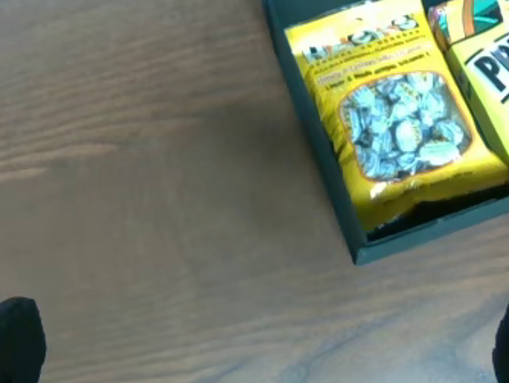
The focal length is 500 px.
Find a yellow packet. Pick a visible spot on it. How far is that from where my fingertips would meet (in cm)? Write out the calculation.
Where the fingertips would meet: at (260, 327), depth ≈ 9.5 cm
Yellow packet: at (415, 156), depth ≈ 33.5 cm
Ahead = object depth − fingertip depth = 33.5 − 9.5 = 24.0 cm
Right of the fingertips ≈ 10.2 cm
Down from the fingertips ≈ -3.1 cm
Total distance = √(ahead² + right² + down²) = √(24.0² + 10.2² + (-3.1)²) = 26.3 cm
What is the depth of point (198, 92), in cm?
41.0
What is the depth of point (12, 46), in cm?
45.4
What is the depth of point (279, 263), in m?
0.357
